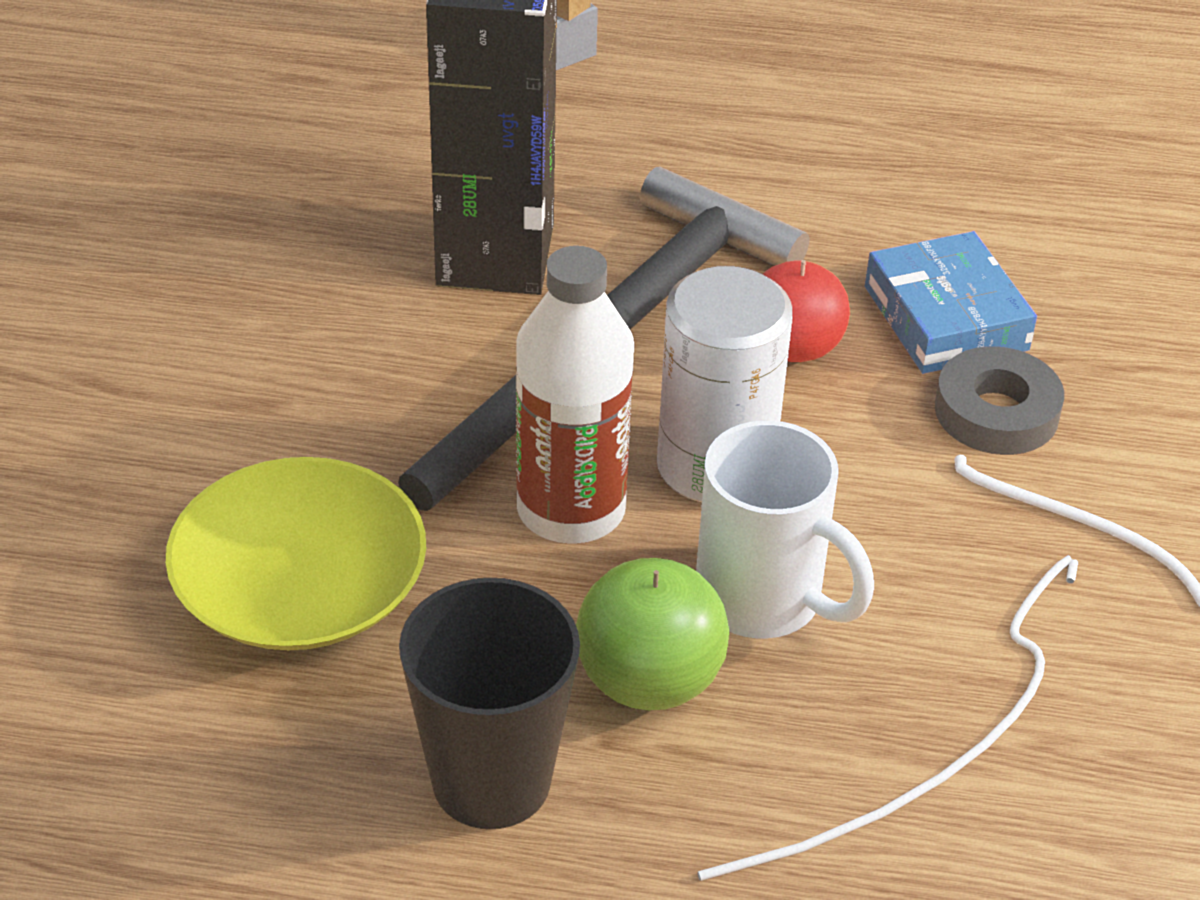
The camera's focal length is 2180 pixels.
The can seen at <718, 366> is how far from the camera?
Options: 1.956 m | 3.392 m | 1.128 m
1.128 m
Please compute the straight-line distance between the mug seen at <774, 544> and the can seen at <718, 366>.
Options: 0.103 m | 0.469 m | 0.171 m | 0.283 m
0.103 m
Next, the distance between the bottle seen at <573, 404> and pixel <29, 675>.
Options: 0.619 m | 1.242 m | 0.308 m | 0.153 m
0.308 m
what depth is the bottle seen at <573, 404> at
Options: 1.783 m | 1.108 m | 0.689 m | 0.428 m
1.108 m
